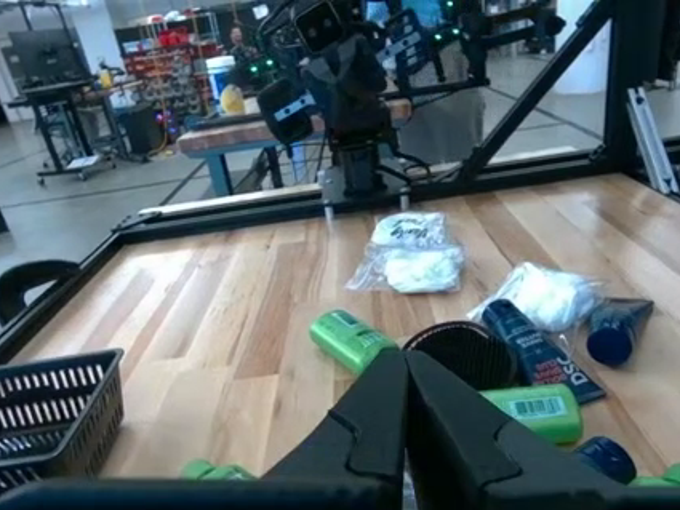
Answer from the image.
**Question:** sideways offset the black basket at <18, 422> vs gripper
In inches, please. Format: JSON Positive means right.
**Answer:** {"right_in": -10.5}

**Question:** Looking down from my wrist, is the green bottle at <344, 336> off to my left? Format: JSON
**Answer:** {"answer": true}

**Question:** Report the distance the green bottle at <344, 336> lies ahead of the fingertips along the gripper's heading. In inches, please. Format: JSON
**Answer:** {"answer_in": 10.7}

